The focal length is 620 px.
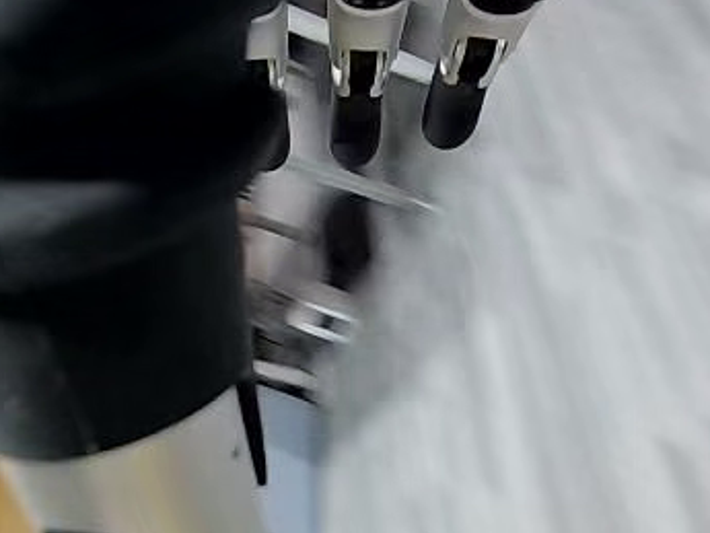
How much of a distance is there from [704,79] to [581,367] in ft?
1.34

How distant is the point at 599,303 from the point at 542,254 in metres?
0.15

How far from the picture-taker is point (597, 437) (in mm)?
854

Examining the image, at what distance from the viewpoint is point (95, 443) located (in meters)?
0.06

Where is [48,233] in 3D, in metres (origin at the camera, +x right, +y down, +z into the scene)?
(-0.027, -0.003, 0.052)

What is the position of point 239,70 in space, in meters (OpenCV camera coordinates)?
(-0.011, -0.019, 0.060)

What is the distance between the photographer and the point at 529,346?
1.00m

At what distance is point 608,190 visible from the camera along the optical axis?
90.7cm

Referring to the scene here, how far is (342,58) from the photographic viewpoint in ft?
0.50

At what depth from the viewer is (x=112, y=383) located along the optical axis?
0.201 feet

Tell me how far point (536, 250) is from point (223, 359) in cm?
100.9

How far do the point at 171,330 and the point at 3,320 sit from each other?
16 mm

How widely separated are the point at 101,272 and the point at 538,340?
3.252 feet

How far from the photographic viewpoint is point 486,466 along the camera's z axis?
1057 millimetres

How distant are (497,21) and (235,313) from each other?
0.313ft

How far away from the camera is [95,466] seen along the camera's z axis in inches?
2.57

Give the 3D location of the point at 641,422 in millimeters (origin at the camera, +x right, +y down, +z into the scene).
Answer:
(353, 195, 795)

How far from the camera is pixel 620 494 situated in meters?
0.80

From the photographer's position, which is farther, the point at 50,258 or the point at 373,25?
the point at 373,25
